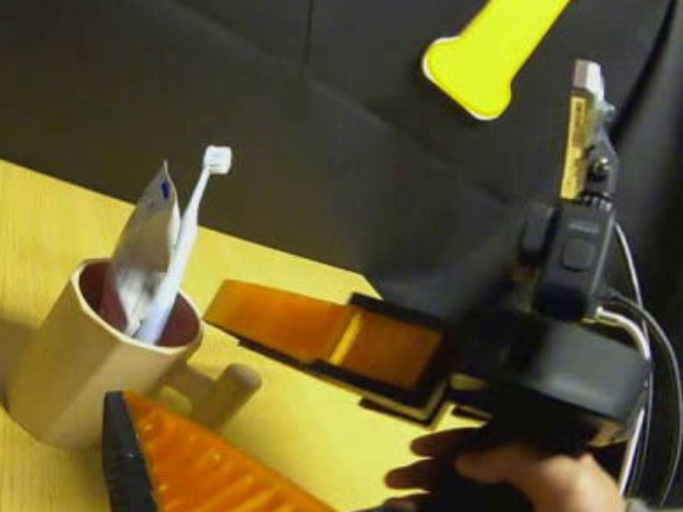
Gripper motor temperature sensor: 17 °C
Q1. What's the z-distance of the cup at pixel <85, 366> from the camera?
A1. about 9.7in

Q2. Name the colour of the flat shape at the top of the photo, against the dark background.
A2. It is bright yellow.

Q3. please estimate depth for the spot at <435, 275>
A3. about 36.4in

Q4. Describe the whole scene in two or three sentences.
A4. A cup holding a white toothbrush and a crinkled tube or packet stands on a light wooden surface, with dark material behind it. Orange gripper fingers reach in at the front, and a hand holds a black device with similar orange fingers on the right. A bright yellow shape is visible at the top.

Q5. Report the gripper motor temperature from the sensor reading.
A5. 17 °C

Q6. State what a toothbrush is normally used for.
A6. It is normally used for cleaning teeth.

